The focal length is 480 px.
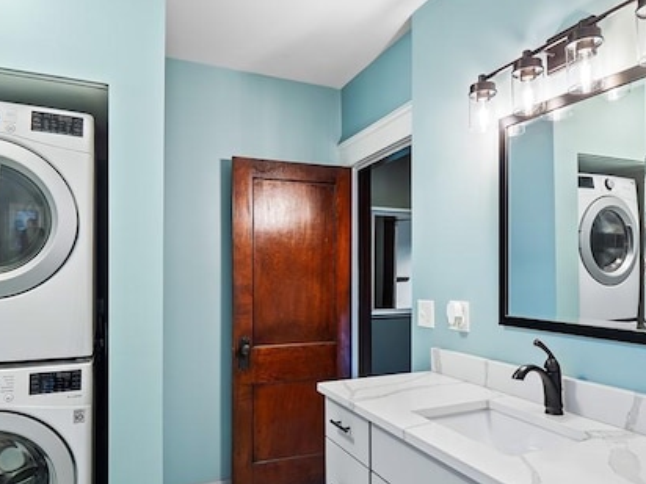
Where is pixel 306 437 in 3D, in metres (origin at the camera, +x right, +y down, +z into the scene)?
(-0.10, 1.22, 2.92)

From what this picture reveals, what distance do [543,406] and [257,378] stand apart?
1.78 meters

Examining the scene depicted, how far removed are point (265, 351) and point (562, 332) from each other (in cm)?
180

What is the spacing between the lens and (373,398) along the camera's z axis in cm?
157

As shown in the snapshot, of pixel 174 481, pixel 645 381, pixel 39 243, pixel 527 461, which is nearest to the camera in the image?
pixel 527 461

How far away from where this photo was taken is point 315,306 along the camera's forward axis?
300 centimetres

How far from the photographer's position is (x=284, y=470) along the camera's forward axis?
9.32ft

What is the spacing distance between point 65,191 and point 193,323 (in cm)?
124

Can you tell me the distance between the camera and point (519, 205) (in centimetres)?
170

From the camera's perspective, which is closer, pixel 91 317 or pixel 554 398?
pixel 554 398

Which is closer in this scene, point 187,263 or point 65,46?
point 65,46

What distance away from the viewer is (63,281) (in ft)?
5.98

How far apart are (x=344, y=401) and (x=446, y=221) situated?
92 cm

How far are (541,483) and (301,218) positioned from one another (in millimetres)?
2308

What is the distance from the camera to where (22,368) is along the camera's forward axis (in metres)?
1.74

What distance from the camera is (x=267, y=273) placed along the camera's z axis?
2.92 metres

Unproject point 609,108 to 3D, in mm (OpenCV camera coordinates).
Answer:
(832, -383, 1392)

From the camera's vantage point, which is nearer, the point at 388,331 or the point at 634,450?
the point at 634,450

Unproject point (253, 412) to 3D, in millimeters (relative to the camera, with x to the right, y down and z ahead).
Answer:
(-408, 1018, 2821)

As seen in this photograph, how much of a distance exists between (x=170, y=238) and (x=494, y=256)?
1.86m

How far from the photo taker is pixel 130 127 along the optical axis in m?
1.95

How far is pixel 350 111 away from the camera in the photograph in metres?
3.22

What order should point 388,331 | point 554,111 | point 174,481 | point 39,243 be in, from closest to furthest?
point 554,111
point 39,243
point 174,481
point 388,331
